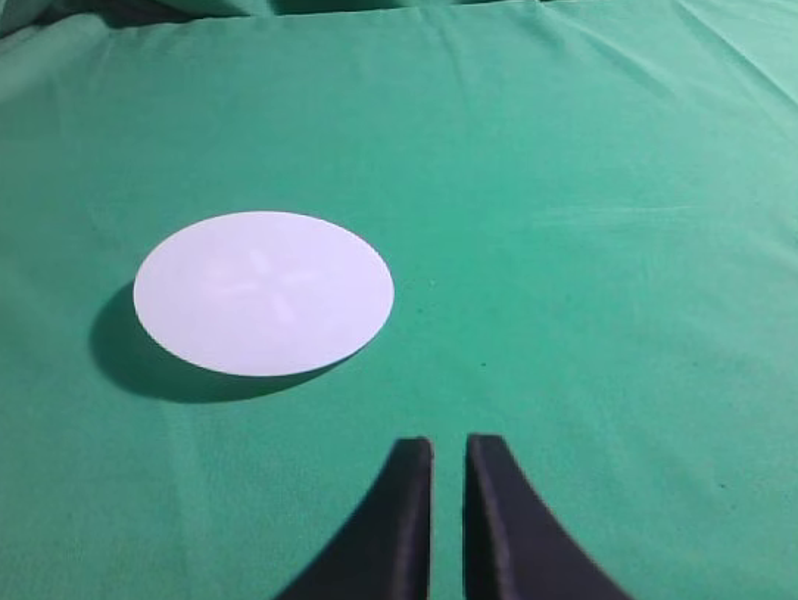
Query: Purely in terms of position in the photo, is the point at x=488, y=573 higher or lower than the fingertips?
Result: Lower.
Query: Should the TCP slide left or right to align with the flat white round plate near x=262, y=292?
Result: Left.
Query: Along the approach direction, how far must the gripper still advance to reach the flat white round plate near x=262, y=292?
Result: 8.5in.
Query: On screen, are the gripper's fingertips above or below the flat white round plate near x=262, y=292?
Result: Below.
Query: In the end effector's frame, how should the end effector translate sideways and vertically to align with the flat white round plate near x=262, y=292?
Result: Left 3.4in and down 1.8in.
